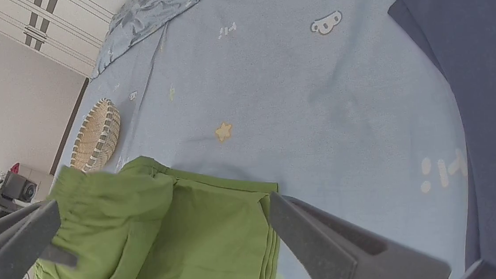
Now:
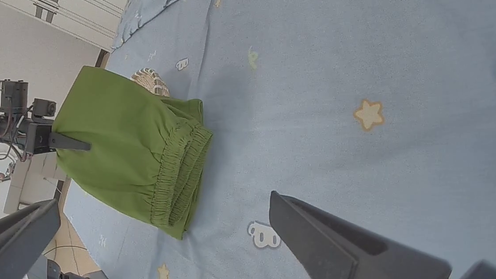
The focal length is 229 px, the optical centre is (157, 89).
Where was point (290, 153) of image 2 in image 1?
[178, 158]
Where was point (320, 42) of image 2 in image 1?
[207, 82]
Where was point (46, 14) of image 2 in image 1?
[34, 43]
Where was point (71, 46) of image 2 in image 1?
[56, 73]
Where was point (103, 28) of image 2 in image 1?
[86, 58]
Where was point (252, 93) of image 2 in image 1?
[165, 118]
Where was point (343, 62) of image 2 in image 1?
[216, 95]
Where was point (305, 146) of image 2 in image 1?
[186, 153]
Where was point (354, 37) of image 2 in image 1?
[226, 78]
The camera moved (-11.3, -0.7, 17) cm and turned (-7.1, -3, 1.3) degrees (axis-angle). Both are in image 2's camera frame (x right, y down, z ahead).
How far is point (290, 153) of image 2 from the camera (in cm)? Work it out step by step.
Match in image 1: (178, 158)
Lens distortion: too large to triangulate
Depth by eye ~ 27.7 cm
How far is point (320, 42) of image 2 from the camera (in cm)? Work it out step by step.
Match in image 1: (207, 82)
Lens distortion: too large to triangulate
Depth by eye ~ 29.2 cm
